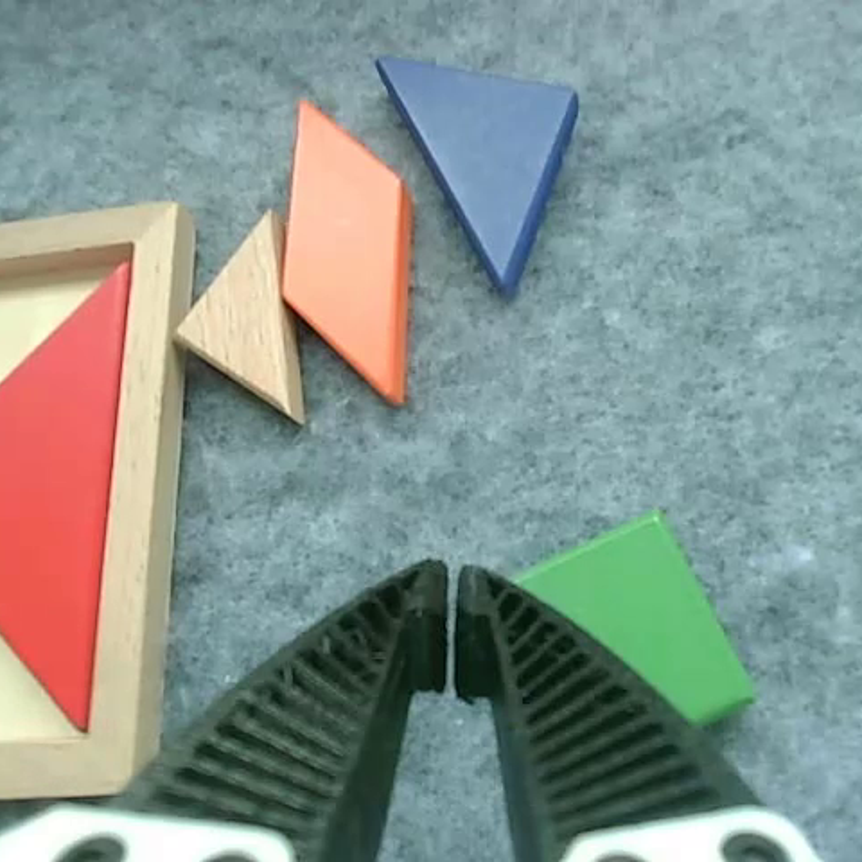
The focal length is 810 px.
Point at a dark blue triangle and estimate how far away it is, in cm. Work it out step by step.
Position in the image: (492, 135)
Endpoints: (439, 181), (578, 105)
Apparent span = sqrt((578 - 439)**2 + (181 - 105)**2) = 158 px
Actual span ~ 3.3 cm
Distance from the camera = focal length * actual span / apparent span = 810 * 3.3 / 158 = 16.9 cm
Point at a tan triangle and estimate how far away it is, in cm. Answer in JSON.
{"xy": [241, 327], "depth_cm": 16.6}
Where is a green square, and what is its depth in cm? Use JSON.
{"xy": [629, 588], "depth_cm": 13.8}
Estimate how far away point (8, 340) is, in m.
0.182
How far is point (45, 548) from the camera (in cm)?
15.6
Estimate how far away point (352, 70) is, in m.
0.194
